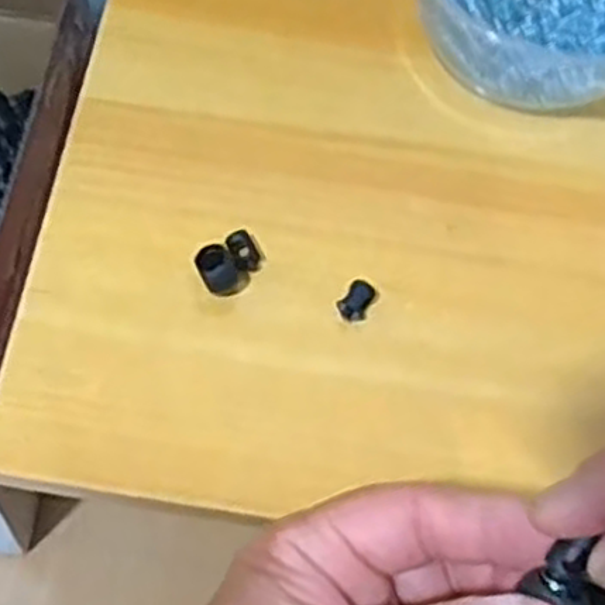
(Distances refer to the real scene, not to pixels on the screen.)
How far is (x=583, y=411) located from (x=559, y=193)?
0.089 metres

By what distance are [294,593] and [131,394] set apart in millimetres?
116

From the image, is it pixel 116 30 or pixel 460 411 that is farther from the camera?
pixel 116 30

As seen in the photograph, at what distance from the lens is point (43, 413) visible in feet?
1.106

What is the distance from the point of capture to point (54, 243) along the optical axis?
0.367 meters

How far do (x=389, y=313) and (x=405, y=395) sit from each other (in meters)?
0.032

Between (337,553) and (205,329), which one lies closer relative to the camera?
(337,553)

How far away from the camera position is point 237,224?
0.381 m

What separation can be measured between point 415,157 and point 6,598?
549mm

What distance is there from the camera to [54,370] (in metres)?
0.345

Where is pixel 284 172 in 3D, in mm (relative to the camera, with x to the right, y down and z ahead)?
(-7, -52, 398)

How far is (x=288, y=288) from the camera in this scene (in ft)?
1.218

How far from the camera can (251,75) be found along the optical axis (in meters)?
0.418

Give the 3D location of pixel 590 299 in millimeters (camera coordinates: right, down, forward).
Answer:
(108, -1, 385)

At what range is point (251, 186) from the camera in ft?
1.284

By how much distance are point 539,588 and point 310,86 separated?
9.44 inches

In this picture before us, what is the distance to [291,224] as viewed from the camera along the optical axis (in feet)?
1.261

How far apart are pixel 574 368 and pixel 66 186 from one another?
0.662 ft

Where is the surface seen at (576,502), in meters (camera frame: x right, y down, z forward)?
(0.063, 0.046, 0.238)

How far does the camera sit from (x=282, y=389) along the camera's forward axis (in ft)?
1.161

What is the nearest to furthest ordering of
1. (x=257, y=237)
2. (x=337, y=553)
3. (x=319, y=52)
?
1. (x=337, y=553)
2. (x=257, y=237)
3. (x=319, y=52)

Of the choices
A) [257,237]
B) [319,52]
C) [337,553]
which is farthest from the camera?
[319,52]
